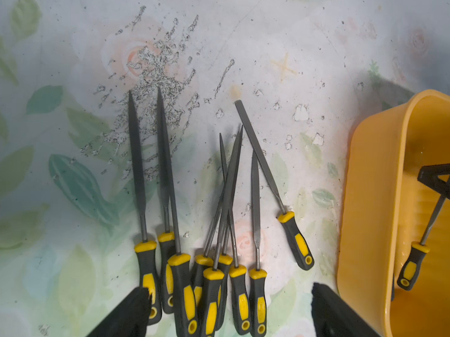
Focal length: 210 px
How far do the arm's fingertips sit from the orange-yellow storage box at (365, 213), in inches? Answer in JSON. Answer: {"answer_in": 7.0}
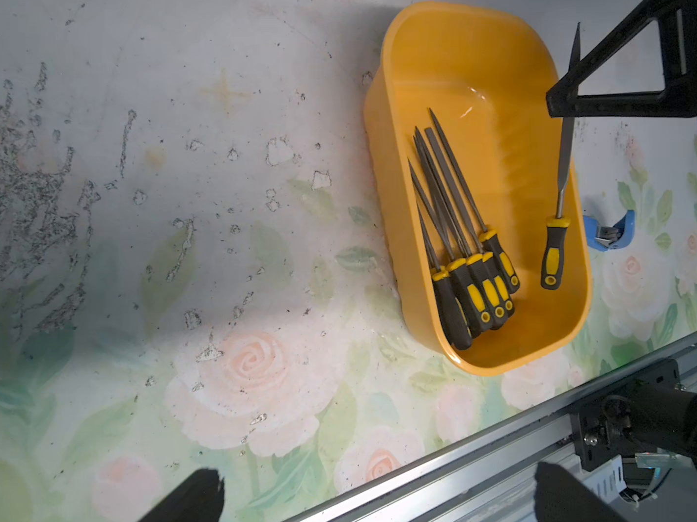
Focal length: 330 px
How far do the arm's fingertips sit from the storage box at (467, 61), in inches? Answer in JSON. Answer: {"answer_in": 11.5}
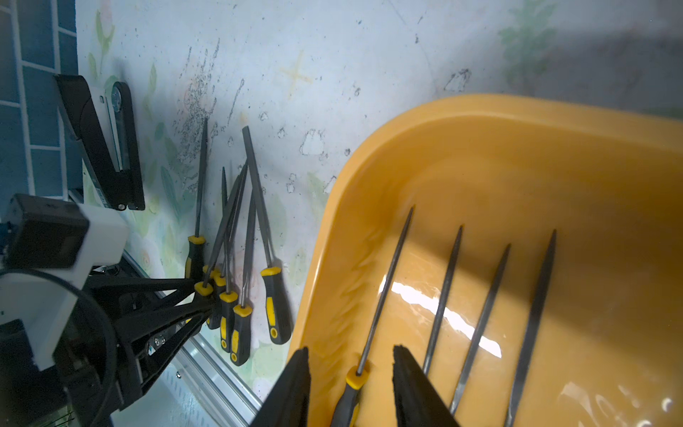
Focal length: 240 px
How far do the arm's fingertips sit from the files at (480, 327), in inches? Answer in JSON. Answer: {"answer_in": 3.3}
